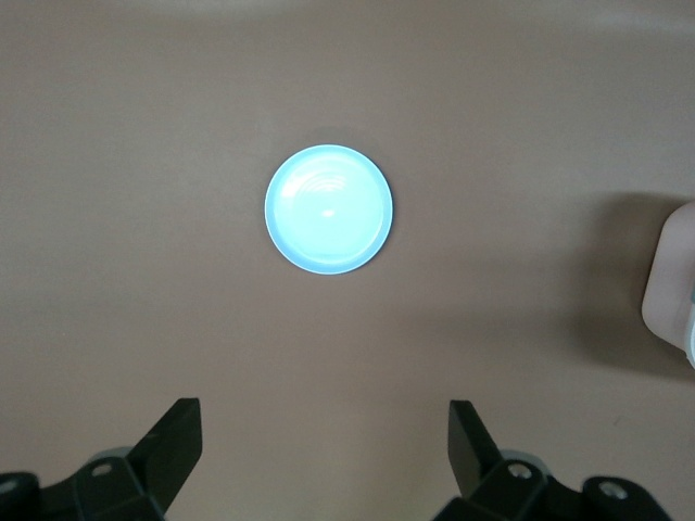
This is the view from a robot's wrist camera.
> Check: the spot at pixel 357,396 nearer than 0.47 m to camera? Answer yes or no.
no
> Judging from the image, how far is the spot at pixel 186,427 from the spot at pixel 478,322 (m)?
around 0.549 m
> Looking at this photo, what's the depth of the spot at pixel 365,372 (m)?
around 0.651 m
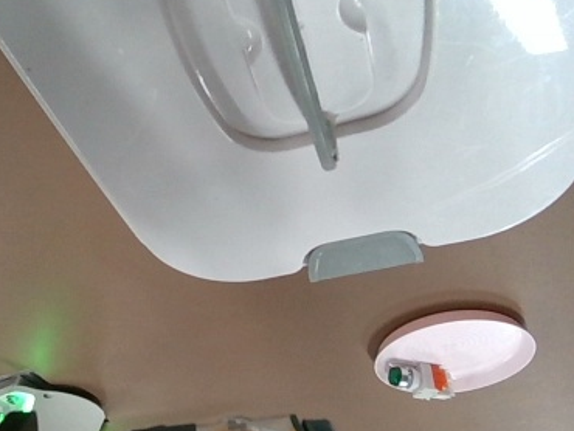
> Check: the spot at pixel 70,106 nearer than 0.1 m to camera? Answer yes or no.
no
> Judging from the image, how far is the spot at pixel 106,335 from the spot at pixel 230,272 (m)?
around 0.405 m
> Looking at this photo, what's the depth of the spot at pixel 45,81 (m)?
around 0.247 m
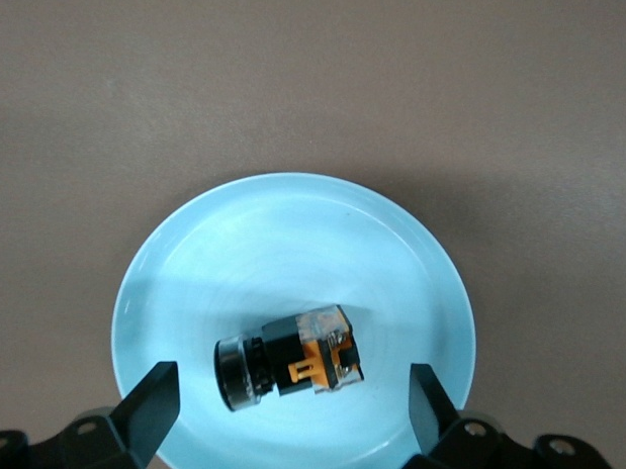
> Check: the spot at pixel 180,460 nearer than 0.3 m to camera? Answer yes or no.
yes
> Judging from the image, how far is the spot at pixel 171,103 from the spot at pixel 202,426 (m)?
around 0.175 m
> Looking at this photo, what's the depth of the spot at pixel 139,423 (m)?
around 0.118 m
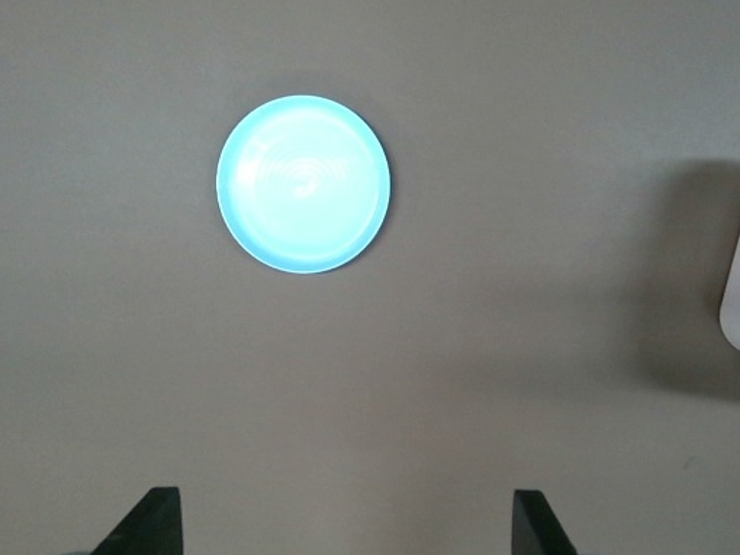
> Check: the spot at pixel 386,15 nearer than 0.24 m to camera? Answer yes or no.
no
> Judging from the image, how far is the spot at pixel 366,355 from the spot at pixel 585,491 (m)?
around 0.305 m
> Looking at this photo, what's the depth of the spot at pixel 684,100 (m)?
around 0.586 m
